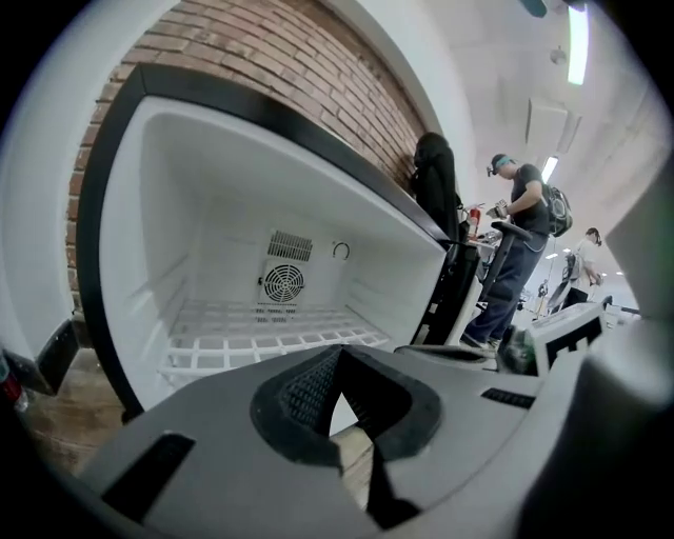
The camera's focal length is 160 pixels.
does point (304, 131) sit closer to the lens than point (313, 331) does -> yes
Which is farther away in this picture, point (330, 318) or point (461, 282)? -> point (330, 318)
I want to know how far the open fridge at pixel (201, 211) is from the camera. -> 207 millimetres
